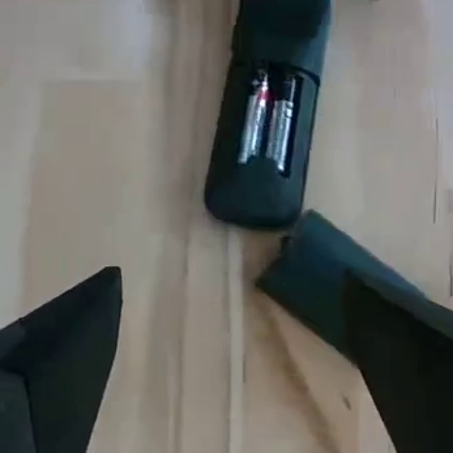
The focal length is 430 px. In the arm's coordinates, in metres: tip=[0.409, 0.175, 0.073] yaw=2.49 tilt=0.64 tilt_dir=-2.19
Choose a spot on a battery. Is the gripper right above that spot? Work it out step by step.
Battery: at (259, 99)
Going straight down, the gripper lands at: (230, 311)
Error right in the picture: about 0.013 m
Error up in the picture: about 0.089 m
Picture right, in the arm's axes = (cos(yaw), sin(yaw)) = (cos(2.49), sin(2.49)) = (-0.795, 0.606)
Picture up, in the arm's axes = (-sin(yaw), cos(yaw)) = (-0.606, -0.795)
Move = error right * picture right + error up * picture up = 0.013 * (-0.795, 0.606) + 0.089 * (-0.606, -0.795) = (-0.064, -0.063) m
Goal = tip + move = (0.409, 0.175) + (-0.064, -0.063) = (0.345, 0.112) m
Length of the move = sqrt((-0.064)^2 + (-0.063)^2) = 0.090 m
Lined up (within 0.02 m)? 0.090 >= 0.02, so no
